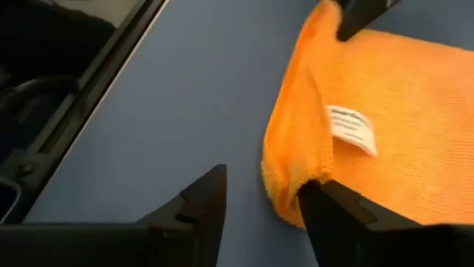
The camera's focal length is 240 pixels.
The small bright yellow terry towel at pixel (392, 76), left or right of the fingertips, and how much? In cm, please. Number only. Count right as positive.
=> 9.8
What's the fingertip-to-target distance if the target is the white tag at pixel (351, 126)? In cm, please. Number only.
=> 5.9
how far do the fingers have to go forward to get to the small bright yellow terry towel at pixel (392, 76)
In cm, please. Number only.
=> 7.7
How far is the small bright yellow terry towel at pixel (392, 76) displaced vertically from the end effector's aim, in the end effector frame? In cm, please. Number only. Use signs: + is down.
=> -3.5
